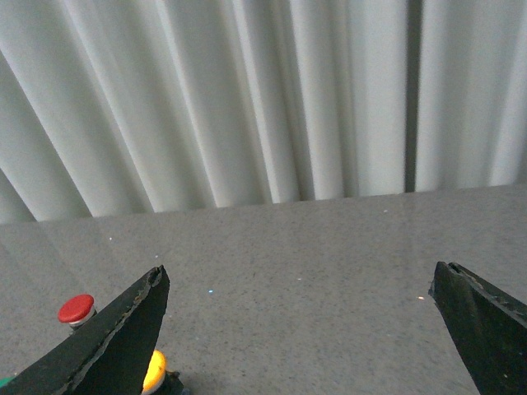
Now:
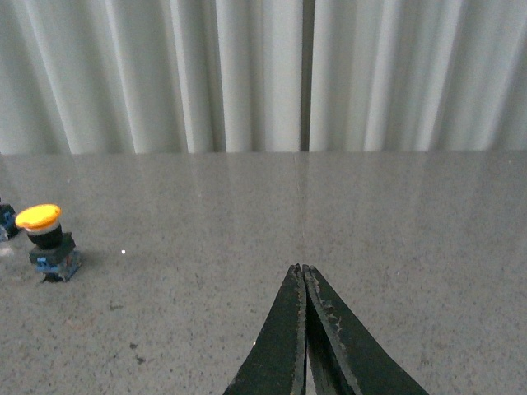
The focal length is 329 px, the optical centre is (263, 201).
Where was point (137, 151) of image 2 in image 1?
[218, 206]
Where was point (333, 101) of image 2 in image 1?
[448, 131]
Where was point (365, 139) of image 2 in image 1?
[491, 171]
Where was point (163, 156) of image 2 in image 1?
[247, 212]
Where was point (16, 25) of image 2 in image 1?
[91, 93]
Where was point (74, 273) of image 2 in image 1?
out of view
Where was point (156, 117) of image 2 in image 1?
[235, 167]
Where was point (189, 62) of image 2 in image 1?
[268, 109]
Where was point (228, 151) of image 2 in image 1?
[318, 199]
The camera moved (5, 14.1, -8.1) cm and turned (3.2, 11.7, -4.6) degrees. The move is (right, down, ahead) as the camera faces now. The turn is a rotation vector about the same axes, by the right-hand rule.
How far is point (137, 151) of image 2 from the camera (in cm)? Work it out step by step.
Match in image 1: (218, 206)
Lens distortion: small
With the camera's turn undone = (218, 206) rotated by (-3.2, -11.7, 4.6) degrees = (145, 219)
Shift in y = 219 - 151 = 68 px
Pixels from centre = 219 - 201 = 18 px
Depth = (focal length * move down - pixels from centre * move ahead) / shift = (329 * 14.1 - 18 * (-8.1)) / 68 = (4638.9 - (-145.8)) / 68 = 4784.7 / 68 = 70.4 cm
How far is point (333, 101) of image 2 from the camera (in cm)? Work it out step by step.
Match in image 1: (448, 131)
Lens distortion: small
With the camera's turn undone = (448, 131) rotated by (-3.2, -11.7, 4.6) degrees = (370, 166)
Shift in y = 166 - 101 = 65 px
Pixels from centre = 166 - 201 = -35 px
Depth = (focal length * move down - pixels from centre * move ahead) / shift = (329 * 14.1 - (-35) * (-8.1)) / 65 = (4638.9 - 283.5) / 65 = 4355.4 / 65 = 67.0 cm
